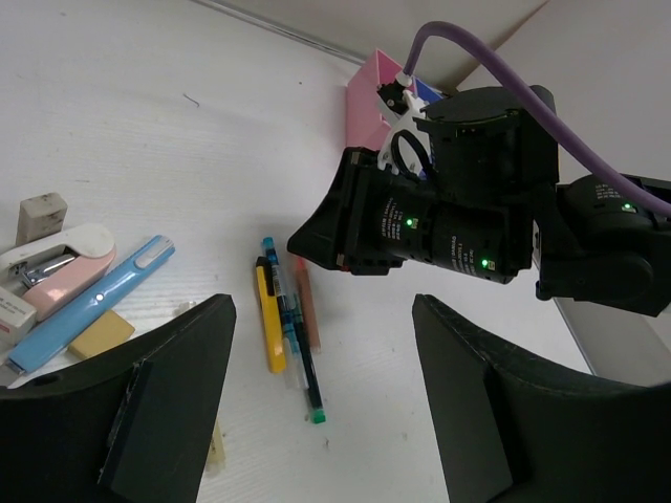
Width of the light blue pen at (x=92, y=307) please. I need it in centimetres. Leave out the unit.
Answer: 1.8
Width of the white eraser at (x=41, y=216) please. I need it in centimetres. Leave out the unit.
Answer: 2.9
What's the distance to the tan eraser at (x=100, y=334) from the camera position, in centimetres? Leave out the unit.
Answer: 25.9
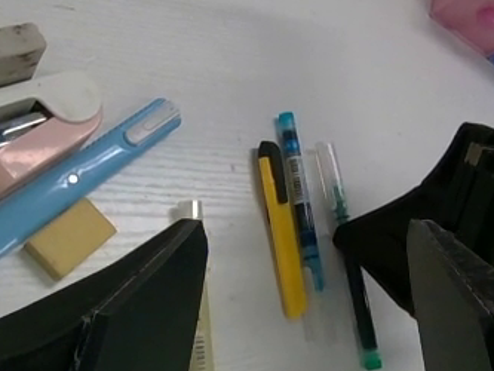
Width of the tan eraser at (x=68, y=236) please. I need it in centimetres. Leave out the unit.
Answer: 2.2
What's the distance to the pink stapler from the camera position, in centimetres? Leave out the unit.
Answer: 25.0
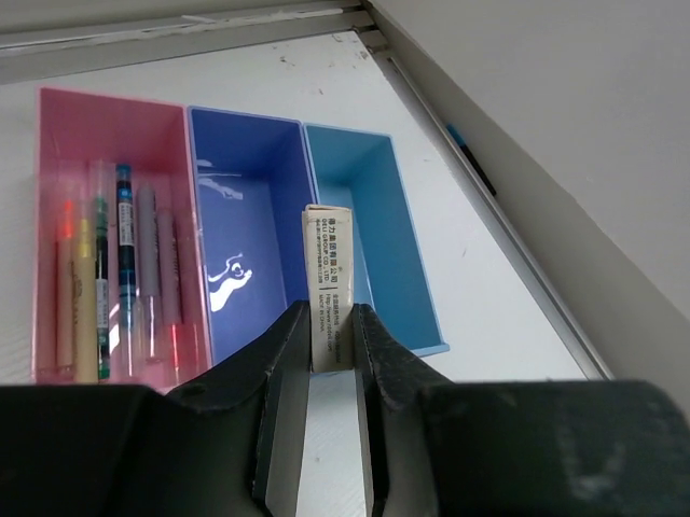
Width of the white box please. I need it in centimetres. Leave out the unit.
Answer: 1.5
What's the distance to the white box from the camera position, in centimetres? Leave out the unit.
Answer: 13.9
